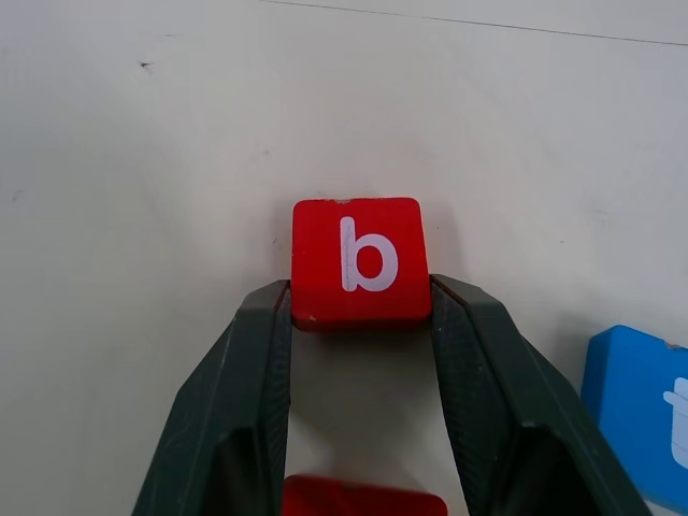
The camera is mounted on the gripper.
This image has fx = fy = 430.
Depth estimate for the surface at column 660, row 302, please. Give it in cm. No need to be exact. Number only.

11

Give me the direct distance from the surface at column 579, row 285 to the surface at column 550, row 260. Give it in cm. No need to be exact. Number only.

1

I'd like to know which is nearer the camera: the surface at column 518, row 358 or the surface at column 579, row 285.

surface at column 518, row 358

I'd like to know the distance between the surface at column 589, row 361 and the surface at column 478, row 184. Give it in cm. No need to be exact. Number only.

6

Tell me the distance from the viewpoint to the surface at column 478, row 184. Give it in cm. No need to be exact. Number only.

12

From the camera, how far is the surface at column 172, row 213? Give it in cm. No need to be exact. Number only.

12

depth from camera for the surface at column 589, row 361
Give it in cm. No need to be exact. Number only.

10

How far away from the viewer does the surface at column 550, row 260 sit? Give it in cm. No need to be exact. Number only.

12

